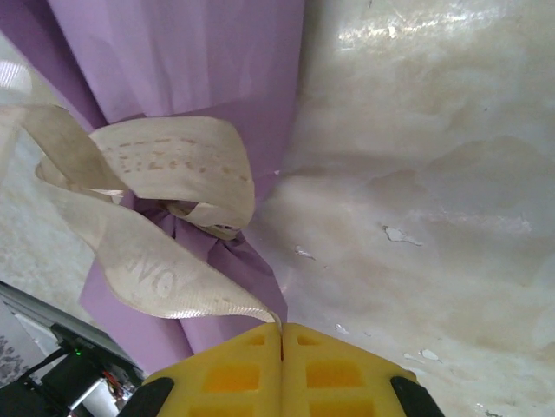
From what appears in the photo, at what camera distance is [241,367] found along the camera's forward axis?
7.1 centimetres

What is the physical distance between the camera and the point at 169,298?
9.8 cm

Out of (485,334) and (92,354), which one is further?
(92,354)

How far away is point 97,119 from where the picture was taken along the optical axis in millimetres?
119

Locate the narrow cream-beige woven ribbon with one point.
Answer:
[166,160]

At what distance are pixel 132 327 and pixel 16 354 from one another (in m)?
0.791

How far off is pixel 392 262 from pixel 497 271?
0.132 ft

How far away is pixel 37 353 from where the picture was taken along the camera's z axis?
74.6 cm

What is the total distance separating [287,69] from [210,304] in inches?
3.06

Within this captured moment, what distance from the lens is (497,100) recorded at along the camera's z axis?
0.103 m

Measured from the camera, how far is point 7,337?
69.4 centimetres

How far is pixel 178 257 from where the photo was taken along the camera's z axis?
0.326ft

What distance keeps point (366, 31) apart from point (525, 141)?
0.199 feet

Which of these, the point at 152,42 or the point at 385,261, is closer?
the point at 152,42

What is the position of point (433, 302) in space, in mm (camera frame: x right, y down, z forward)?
(70, 41, 153)

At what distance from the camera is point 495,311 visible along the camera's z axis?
5.51 inches

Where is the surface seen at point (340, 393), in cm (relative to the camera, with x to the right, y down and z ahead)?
(1.1, 3.2, 5.9)

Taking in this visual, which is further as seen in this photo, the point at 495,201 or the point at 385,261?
the point at 385,261
